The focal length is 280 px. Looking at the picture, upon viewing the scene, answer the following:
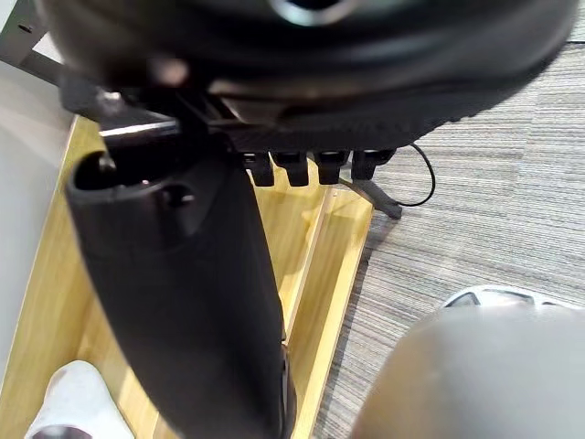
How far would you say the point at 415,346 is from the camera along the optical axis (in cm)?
13.9

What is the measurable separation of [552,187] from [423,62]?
582mm

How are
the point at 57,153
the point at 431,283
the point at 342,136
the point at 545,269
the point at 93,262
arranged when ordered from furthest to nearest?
the point at 431,283 > the point at 545,269 > the point at 57,153 > the point at 342,136 > the point at 93,262

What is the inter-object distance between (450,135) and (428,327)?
21.15 inches

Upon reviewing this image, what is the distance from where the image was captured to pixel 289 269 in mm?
393

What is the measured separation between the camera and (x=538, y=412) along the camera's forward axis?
69 millimetres

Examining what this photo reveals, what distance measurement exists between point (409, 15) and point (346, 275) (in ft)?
1.717

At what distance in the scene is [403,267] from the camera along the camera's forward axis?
0.570 m

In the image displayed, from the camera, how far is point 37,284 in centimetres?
32.2

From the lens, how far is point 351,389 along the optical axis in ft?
1.902

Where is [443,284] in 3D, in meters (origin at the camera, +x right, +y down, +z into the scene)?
(0.275, 0.117, 0.522)

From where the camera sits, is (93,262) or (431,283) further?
(431,283)

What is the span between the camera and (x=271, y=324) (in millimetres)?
66

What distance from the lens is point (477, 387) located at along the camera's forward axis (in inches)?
3.09

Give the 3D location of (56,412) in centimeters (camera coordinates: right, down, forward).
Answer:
(-25.0, 19.5, 27.4)

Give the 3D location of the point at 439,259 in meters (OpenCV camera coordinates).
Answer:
(0.273, 0.070, 0.535)

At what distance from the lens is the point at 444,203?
549mm

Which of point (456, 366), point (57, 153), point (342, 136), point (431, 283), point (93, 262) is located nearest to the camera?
point (93, 262)

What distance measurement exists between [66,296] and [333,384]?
52.2 cm

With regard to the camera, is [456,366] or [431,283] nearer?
[456,366]

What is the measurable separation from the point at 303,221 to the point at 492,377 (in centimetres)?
31.9

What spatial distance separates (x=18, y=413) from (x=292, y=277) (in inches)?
15.16

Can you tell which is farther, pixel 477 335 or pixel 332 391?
pixel 332 391
